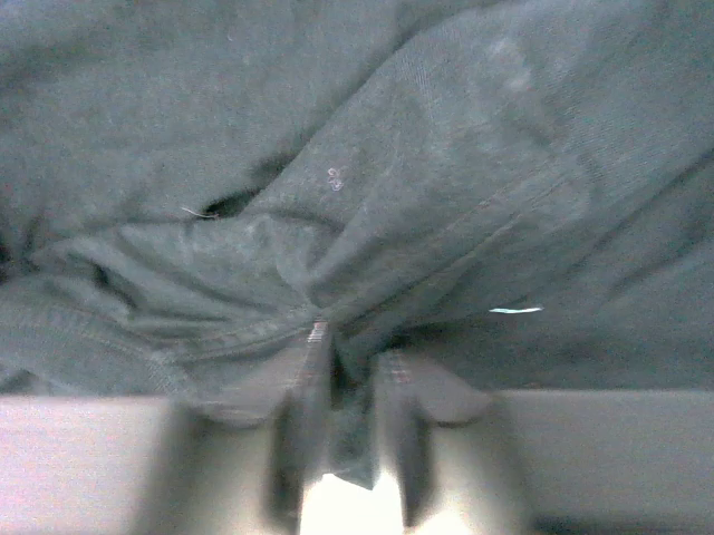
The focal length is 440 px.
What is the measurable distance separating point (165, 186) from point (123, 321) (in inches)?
1.93

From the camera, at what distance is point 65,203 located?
0.158m

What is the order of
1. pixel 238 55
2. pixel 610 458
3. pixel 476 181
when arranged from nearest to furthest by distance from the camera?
pixel 610 458
pixel 476 181
pixel 238 55

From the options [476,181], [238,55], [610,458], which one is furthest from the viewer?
[238,55]

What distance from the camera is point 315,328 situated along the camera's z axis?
0.125 meters

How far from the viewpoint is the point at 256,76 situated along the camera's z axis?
137 millimetres

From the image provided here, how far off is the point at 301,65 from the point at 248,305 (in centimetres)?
7.5

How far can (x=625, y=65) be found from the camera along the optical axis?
111 mm

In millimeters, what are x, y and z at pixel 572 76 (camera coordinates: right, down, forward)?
(56, -48, 110)

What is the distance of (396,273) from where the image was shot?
120 millimetres

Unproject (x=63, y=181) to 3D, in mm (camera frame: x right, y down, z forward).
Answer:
(-104, -30, 156)

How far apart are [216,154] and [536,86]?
0.314 feet

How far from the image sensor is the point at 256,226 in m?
0.132

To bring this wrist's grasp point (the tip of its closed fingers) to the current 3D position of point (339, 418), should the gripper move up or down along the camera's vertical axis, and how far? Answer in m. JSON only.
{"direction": "down", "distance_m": 0.024}

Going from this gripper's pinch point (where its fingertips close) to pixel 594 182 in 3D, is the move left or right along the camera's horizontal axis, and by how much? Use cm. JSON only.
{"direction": "right", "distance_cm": 6.3}

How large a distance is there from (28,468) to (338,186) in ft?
0.342

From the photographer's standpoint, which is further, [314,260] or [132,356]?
[132,356]

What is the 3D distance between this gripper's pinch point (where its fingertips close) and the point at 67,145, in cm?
12.0

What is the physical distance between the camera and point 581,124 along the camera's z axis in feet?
0.369

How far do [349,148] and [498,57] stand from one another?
45 millimetres

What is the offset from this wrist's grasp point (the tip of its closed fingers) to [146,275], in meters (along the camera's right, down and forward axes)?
(-0.070, -0.017, 0.000)

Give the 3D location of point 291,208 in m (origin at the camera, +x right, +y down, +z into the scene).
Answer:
(-0.018, -0.017, 0.130)

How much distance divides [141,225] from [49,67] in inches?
2.51

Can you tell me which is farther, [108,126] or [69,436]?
[108,126]

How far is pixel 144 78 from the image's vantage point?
146 millimetres

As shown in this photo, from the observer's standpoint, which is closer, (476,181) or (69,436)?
(69,436)

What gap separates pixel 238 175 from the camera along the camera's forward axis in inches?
5.46
